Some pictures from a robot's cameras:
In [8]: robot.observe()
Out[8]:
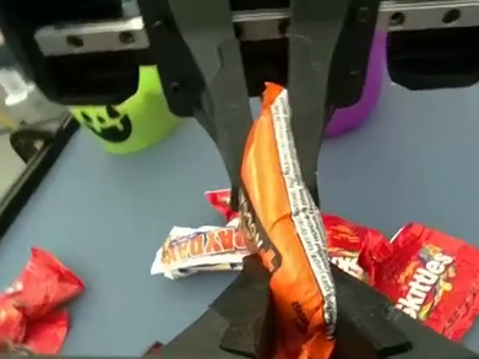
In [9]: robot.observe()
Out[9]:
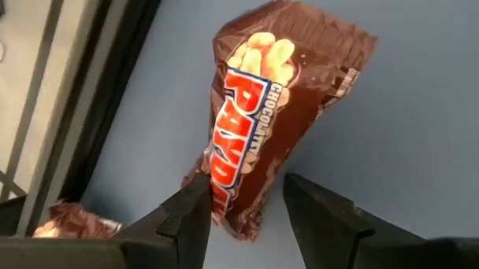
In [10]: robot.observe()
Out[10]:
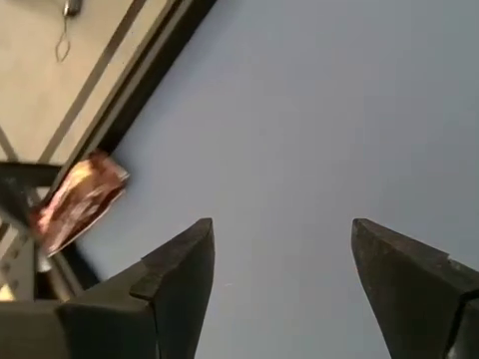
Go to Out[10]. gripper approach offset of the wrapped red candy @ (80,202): 122 mm.
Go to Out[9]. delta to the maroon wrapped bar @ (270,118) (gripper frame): Right by 1 mm, up by 38 mm and back by 29 mm.
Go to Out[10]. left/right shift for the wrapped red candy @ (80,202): Left by 139 mm.
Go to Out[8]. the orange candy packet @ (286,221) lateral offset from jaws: Left by 2 mm.
